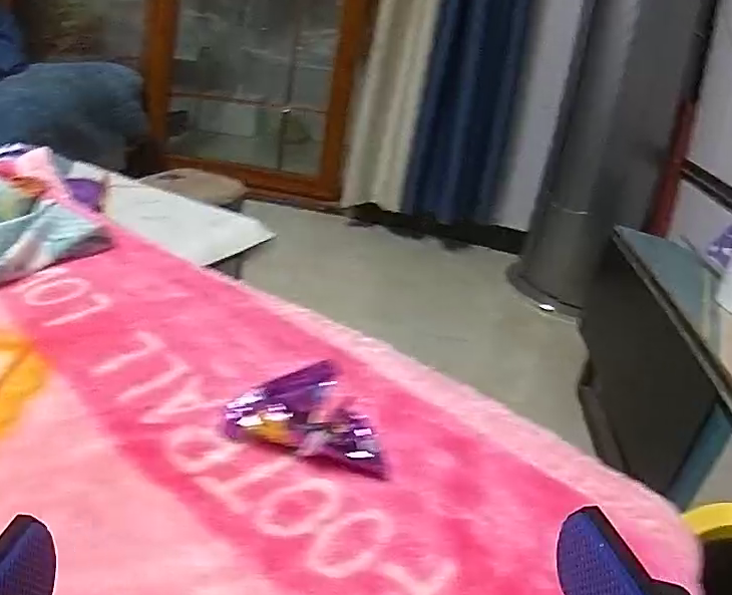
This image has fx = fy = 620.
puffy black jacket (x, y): Puffy black jacket not visible
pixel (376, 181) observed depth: 7.2 feet
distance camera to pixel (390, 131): 6.8 feet
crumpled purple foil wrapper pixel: (310, 420)
